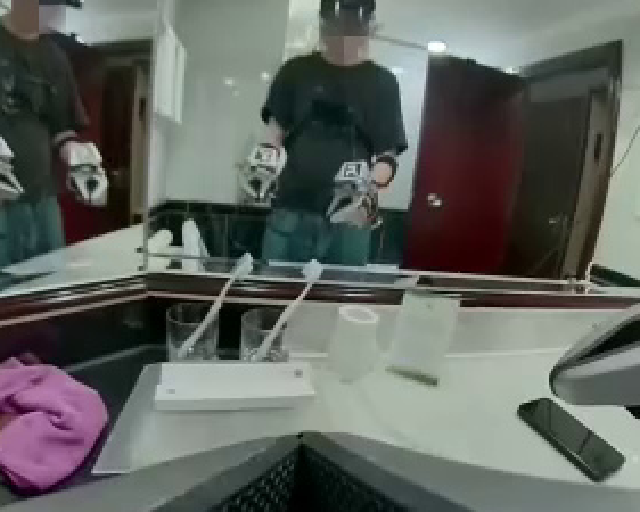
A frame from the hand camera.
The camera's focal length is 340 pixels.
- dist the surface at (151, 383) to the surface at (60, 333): 164 mm
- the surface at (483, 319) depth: 633 mm
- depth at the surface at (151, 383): 387 mm
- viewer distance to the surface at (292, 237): 1232 mm
